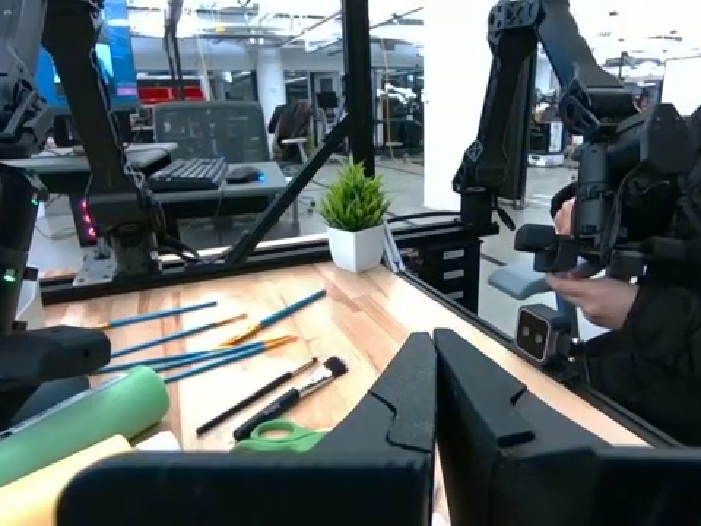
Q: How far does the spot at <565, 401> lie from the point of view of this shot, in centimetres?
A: 39.1 centimetres
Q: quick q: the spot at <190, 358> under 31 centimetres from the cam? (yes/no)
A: no
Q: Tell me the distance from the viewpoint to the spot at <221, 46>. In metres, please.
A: 3.728 metres
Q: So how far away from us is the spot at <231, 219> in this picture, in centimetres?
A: 117.6 centimetres
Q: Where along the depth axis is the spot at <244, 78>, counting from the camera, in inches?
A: 152.3 inches
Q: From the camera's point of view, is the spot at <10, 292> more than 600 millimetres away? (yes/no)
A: no
